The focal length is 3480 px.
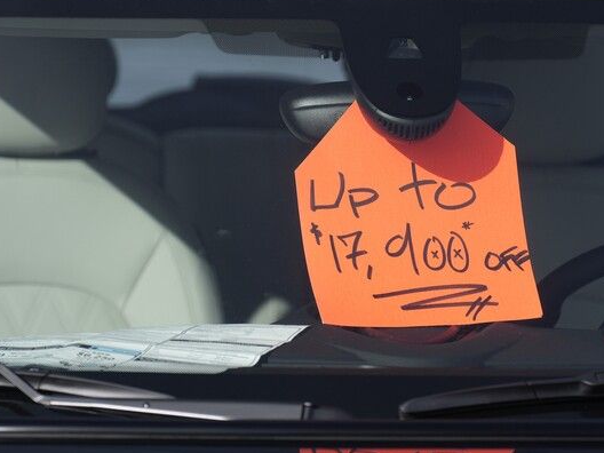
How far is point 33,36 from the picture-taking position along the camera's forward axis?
14.5ft

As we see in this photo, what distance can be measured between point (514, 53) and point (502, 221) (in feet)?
0.87

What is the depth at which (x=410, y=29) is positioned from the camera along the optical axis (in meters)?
4.23

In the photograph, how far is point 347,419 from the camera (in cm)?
374

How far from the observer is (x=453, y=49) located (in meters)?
4.24

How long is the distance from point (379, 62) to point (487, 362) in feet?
1.45

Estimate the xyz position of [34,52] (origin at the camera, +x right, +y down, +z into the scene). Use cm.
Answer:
(-35, -23, 458)

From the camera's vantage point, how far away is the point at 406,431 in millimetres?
3711

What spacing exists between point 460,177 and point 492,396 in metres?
0.44

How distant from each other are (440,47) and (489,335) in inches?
14.7

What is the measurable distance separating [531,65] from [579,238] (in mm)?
276

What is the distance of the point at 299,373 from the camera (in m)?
3.90

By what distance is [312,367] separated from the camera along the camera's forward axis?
3.93 meters

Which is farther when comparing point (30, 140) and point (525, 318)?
point (30, 140)

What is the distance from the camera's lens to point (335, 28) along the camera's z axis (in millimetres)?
4252

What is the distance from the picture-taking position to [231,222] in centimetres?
463

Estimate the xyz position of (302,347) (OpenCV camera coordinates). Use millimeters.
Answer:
(1, 140, 4035)

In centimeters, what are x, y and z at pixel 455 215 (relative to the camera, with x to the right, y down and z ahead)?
(18, -1, 413)

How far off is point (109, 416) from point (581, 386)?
52 cm

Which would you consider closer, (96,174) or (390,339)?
(390,339)
